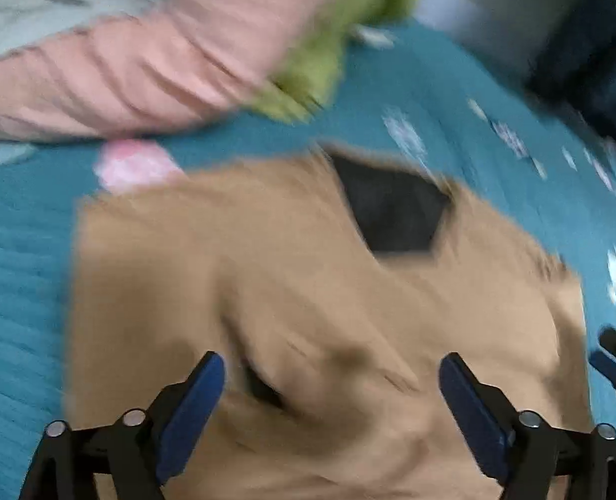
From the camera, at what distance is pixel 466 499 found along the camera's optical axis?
0.475 ft

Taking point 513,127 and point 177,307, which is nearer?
point 177,307

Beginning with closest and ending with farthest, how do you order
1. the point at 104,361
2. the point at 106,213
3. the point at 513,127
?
1. the point at 104,361
2. the point at 106,213
3. the point at 513,127

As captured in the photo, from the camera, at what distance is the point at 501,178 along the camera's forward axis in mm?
340

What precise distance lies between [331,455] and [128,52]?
0.986ft

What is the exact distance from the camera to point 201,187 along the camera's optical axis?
211 millimetres

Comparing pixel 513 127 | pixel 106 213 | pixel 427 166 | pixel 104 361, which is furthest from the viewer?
pixel 513 127

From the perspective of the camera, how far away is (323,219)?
0.704 ft

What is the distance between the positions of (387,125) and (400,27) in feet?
1.456

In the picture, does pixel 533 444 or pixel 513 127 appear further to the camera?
pixel 513 127

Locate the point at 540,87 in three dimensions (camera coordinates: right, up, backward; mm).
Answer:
(514, 391, -471)

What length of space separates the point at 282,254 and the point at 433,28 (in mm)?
825

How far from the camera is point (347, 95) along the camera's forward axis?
335mm

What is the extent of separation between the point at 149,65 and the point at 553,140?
0.751 m

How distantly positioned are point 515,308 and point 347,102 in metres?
0.284

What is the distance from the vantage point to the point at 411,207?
0.240 m

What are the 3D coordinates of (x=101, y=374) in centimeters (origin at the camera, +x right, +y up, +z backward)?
(-12.3, -6.9, -13.8)

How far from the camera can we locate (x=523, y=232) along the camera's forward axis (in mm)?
269

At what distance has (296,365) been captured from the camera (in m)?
0.168

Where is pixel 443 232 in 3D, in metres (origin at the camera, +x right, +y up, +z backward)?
(0.115, 0.017, -0.243)

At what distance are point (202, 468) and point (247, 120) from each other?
0.284 meters

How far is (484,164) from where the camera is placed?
34.2 centimetres
